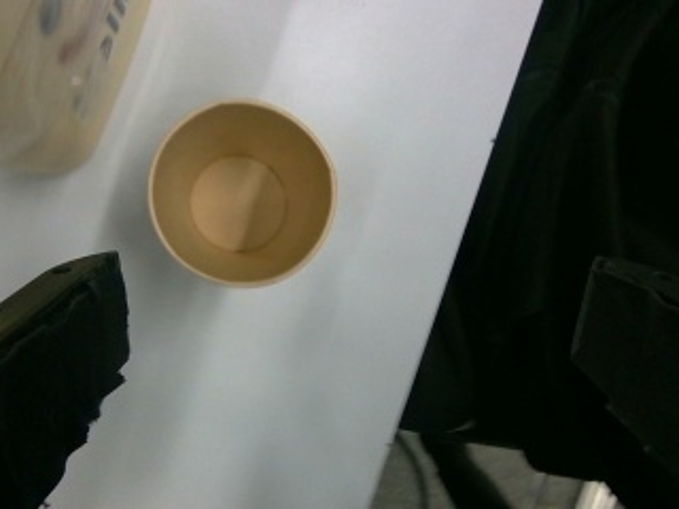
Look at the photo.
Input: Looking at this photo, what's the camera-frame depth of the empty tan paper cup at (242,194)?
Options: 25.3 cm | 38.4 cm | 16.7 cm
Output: 25.3 cm
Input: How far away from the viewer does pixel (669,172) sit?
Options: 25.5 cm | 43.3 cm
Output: 25.5 cm
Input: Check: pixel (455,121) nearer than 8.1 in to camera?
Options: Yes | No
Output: No
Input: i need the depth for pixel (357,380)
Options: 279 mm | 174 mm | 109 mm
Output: 279 mm
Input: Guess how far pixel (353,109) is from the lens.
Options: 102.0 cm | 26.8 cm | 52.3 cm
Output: 26.8 cm
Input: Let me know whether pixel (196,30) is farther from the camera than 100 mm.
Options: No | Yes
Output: Yes
